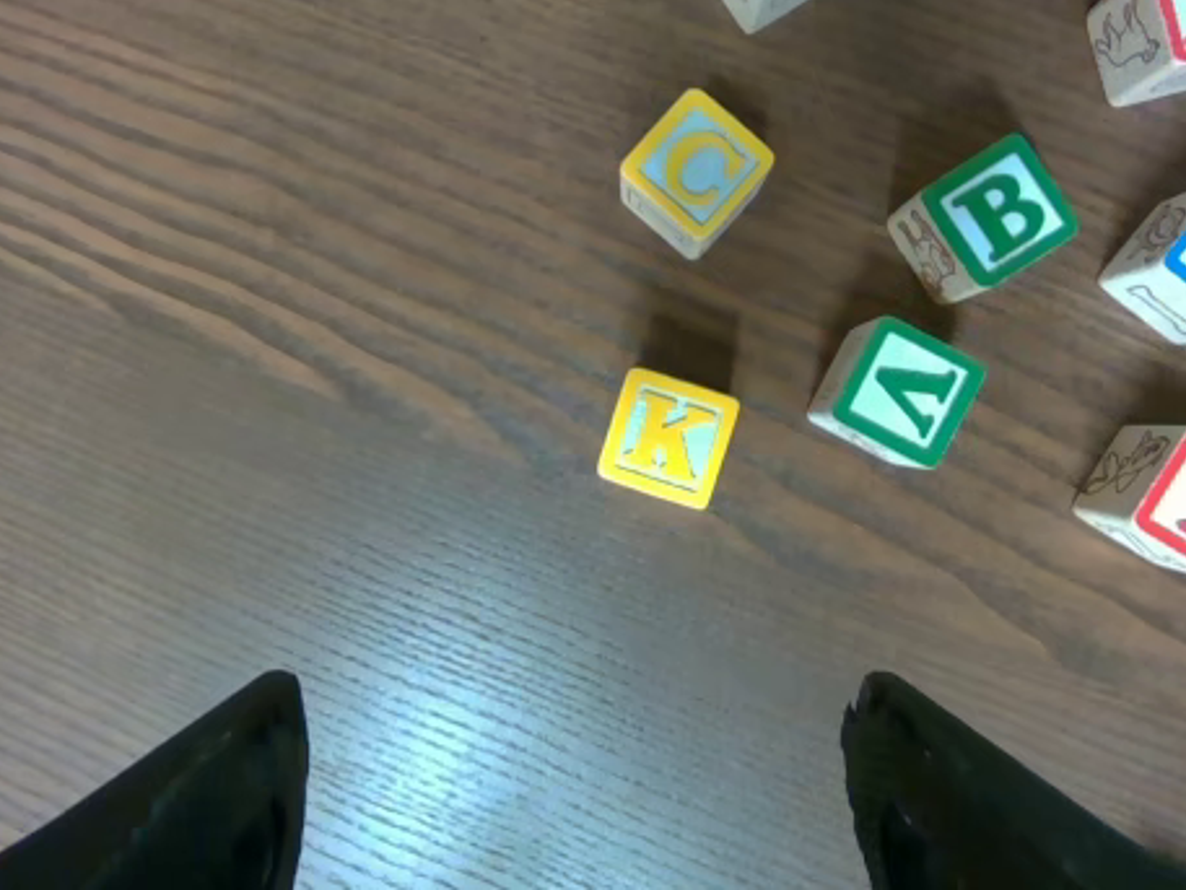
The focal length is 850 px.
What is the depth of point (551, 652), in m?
0.250
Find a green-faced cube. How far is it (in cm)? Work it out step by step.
Position in the image: (987, 219)
Endpoints: (951, 175), (1014, 273)
Size in pixels = sqrt((1014 - 951)^2 + (273 - 175)^2) = 117 px
Actual size ≈ 3.0 cm
Depth = focal length * actual size / size in pixels = 850 * 3.0 / 117 = 21.8 cm
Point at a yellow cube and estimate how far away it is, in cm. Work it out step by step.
Position in the image: (699, 164)
Endpoints: (650, 135), (738, 212)
Size in pixels = sqrt((738 - 650)^2 + (212 - 135)^2) = 117 px
Actual size ≈ 3.0 cm
Depth = focal length * actual size / size in pixels = 850 * 3.0 / 117 = 21.8 cm
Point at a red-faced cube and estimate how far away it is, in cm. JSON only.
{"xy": [1182, 499], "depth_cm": 20.9}
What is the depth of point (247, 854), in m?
0.081
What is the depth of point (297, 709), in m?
0.094
